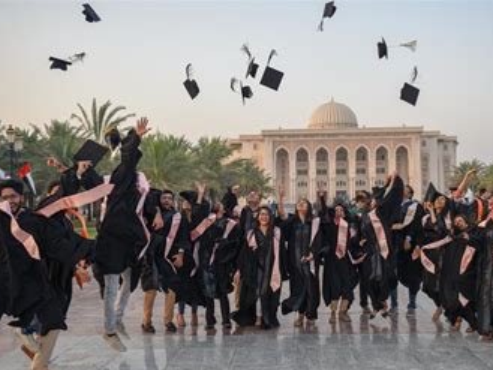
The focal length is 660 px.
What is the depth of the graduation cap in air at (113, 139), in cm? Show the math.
Endpoints: (108, 130), (119, 145)
Real size: about 21.3 cm
Apparent size = sqrt((119 - 108)^2 + (145 - 130)^2) = 19 px
Distance from the camera = focal length * real size / apparent size = 660 * 21.3 / 19 = 739.9 cm
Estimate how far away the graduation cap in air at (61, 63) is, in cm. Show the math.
Endpoints: (49, 61), (72, 63)
Real size: about 36.4 cm
Apparent size = sqrt((72 - 49)^2 + (63 - 61)^2) = 23 px
Distance from the camera = focal length * real size / apparent size = 660 * 36.4 / 23 = 1044.5 cm
